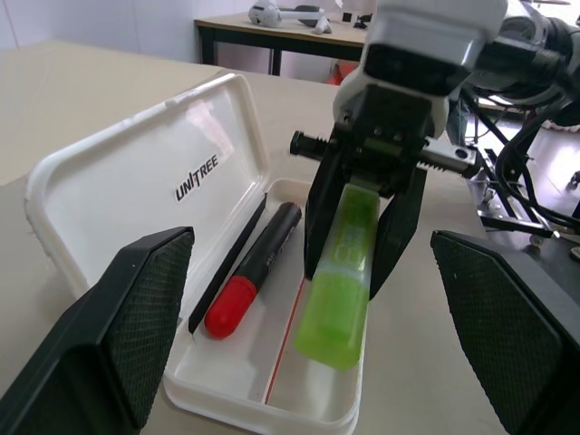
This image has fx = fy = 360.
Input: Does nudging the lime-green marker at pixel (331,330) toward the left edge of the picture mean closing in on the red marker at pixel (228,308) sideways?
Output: yes
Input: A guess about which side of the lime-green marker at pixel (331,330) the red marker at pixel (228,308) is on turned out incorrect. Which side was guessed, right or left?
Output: right
